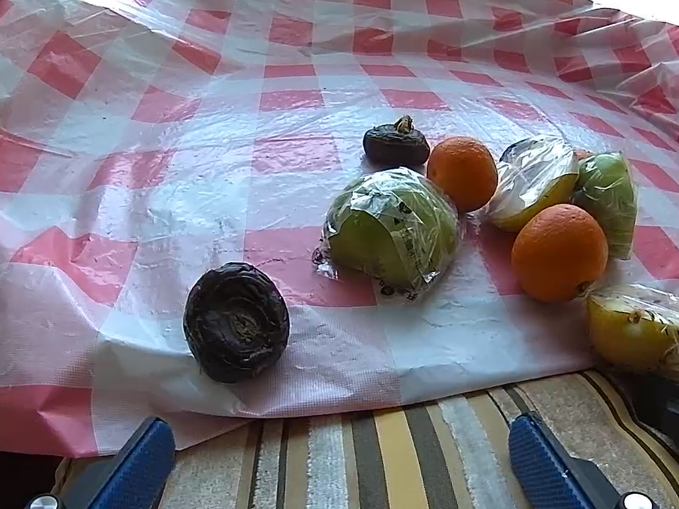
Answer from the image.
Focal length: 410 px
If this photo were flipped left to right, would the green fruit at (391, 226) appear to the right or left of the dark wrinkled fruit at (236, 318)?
Left

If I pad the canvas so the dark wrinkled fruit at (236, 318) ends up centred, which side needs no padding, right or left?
Right

